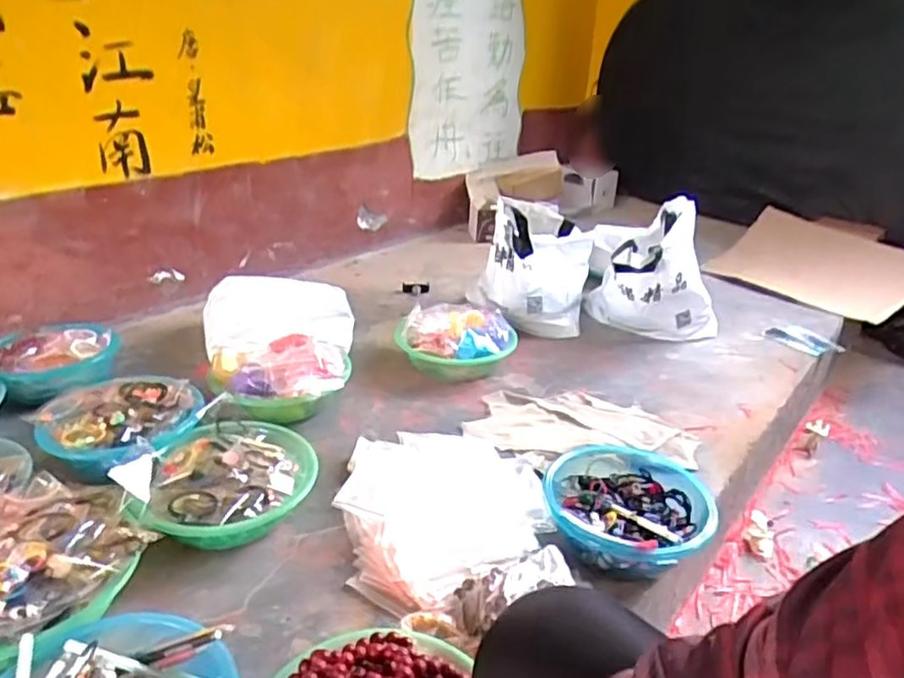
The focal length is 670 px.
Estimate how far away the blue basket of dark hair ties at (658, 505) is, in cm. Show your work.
Edges: (547, 512), (719, 512)
Real span ≈ 24.4 cm
Apparent span = 719 - 547 = 172 px
Distance = focal length × real span / apparent span = 670 × 24.4 / 172 = 95.0 cm
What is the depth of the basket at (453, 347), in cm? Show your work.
Edges: (394, 341), (518, 341)
Real span ≈ 24.7 cm
Apparent span = 518 - 394 = 124 px
Distance = focal length × real span / apparent span = 670 × 24.7 / 124 = 133.5 cm
